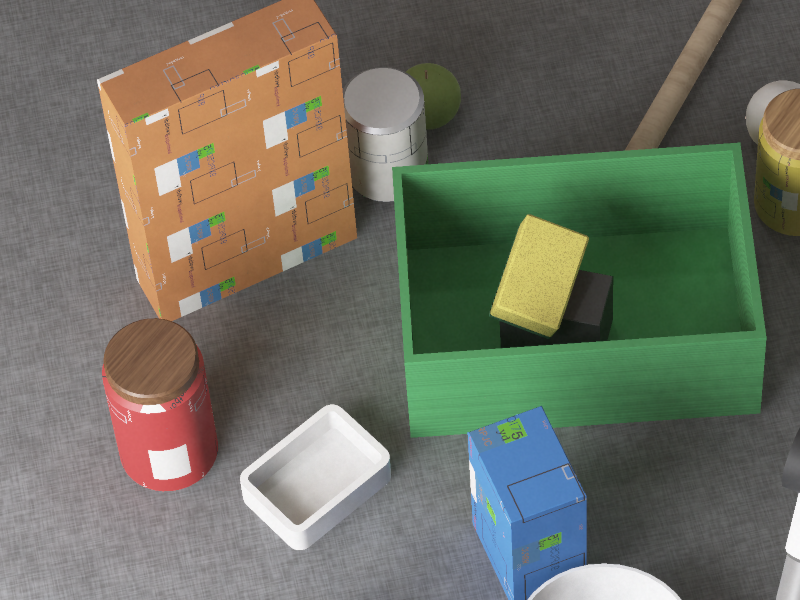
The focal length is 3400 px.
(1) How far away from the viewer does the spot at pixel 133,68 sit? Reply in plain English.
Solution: It's roughly 2.77 m from the lens.
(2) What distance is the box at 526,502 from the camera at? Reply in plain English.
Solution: Depth: 2.70 m.
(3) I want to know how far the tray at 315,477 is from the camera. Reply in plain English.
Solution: Approximately 2.89 m.
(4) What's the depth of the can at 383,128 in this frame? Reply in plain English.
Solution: Somewhere near 2.96 m.
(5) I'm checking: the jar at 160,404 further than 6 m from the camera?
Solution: no
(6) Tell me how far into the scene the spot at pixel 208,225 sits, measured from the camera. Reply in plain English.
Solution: 2.90 m.
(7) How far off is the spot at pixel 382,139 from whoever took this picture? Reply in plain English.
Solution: Looks like 2.96 m.
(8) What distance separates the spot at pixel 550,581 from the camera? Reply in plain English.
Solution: Roughly 2.77 m from the viewpoint.
